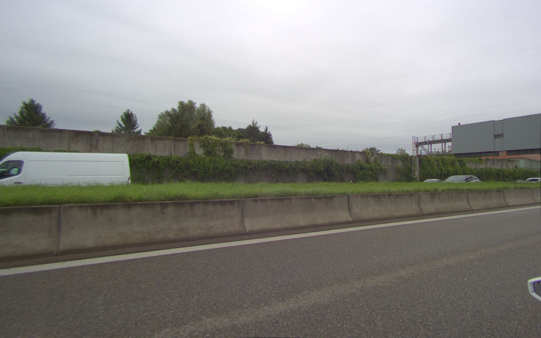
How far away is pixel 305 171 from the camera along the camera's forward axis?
4338 centimetres

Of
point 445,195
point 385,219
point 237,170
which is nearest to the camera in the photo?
point 385,219

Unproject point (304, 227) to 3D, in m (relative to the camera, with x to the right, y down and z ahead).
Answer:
(0.85, 1.43, 7.33)

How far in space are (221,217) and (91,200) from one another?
256 centimetres

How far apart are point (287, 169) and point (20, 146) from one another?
30.3 metres

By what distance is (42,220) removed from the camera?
474 centimetres

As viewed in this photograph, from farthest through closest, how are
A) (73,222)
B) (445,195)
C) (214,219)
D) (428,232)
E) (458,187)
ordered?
(458,187) > (445,195) > (428,232) > (214,219) > (73,222)

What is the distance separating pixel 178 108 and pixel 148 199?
58762 mm

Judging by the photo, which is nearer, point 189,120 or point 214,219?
point 214,219

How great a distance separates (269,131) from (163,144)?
2811cm

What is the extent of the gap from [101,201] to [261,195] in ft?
11.6

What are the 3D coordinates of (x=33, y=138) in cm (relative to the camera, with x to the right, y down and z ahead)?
(-2359, -311, 2734)

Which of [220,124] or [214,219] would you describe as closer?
[214,219]

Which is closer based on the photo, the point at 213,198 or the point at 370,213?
the point at 213,198

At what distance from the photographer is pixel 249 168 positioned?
38.6 m

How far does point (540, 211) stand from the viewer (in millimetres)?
11115

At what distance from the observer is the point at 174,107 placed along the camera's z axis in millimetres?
59849

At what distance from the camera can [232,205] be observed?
6.49m

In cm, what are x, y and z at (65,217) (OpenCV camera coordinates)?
(-368, 79, 493)

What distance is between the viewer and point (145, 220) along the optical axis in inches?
219

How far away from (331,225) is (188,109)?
198 feet

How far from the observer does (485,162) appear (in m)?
67.6

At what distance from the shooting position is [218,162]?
117ft
